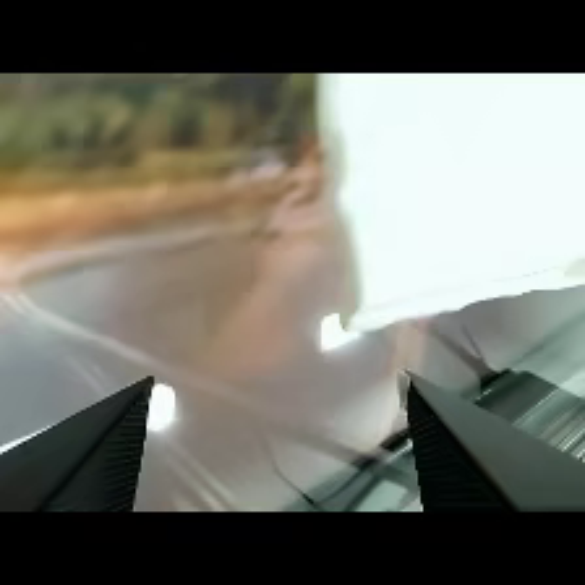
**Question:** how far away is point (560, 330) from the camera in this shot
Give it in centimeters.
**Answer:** about 50.2 centimeters

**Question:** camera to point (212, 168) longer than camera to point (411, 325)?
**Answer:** no

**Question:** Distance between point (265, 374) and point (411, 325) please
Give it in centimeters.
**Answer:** about 10.7 centimeters

